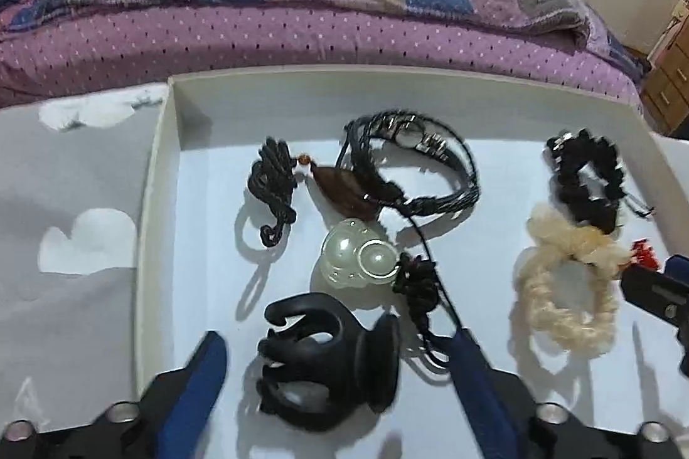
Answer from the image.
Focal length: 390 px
Query: With the brown pendant located at (346, 191) as reference, answer right or left: where is the cream flower scrunchie in the image?
Result: Right
Query: Moving the white tray located at (151, 241) horizontally to reach the brown pendant located at (346, 191): right or left?
Result: Right
Query: If the robot picked up the pale jade pendant located at (355, 257), would it need to carry it left or right to reach the white tray located at (151, 241)?
Result: Left
Query: Quick check: is the pale jade pendant located at (355, 257) less than 5cm wide? Write 1 for yes and 0 for no.
Result: 1
